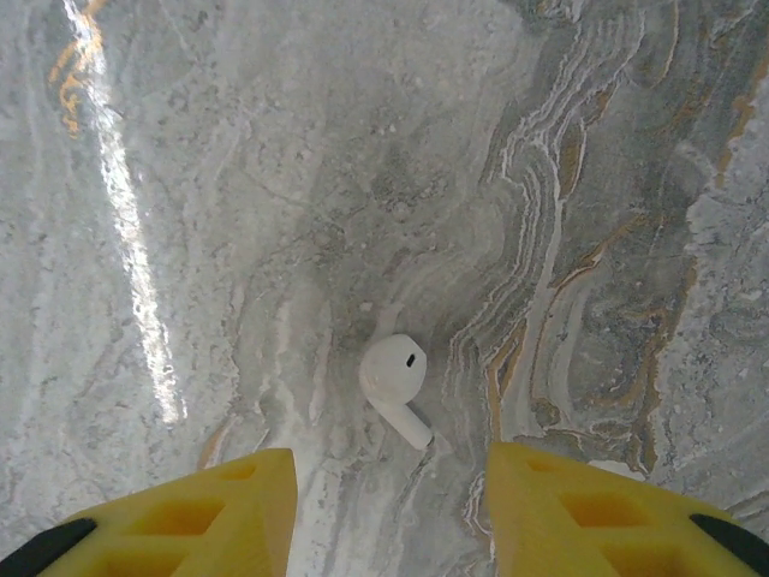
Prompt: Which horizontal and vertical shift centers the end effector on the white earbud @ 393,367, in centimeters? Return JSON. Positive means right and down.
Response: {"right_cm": 0.1, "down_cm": -0.7}

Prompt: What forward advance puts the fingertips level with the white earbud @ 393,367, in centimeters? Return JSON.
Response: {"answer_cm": 2.4}

